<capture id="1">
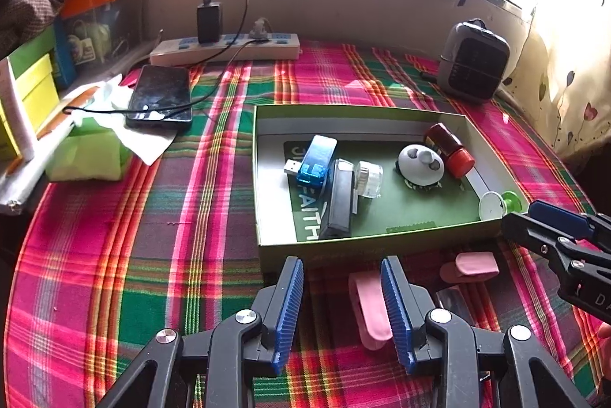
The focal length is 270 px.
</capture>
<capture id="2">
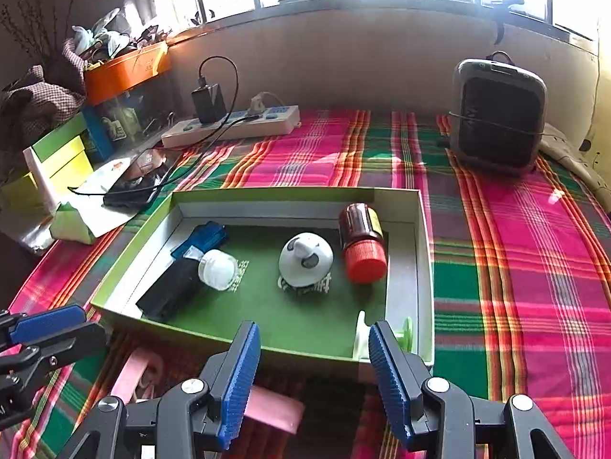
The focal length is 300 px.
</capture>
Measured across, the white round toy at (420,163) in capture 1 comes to 1.9 inches.
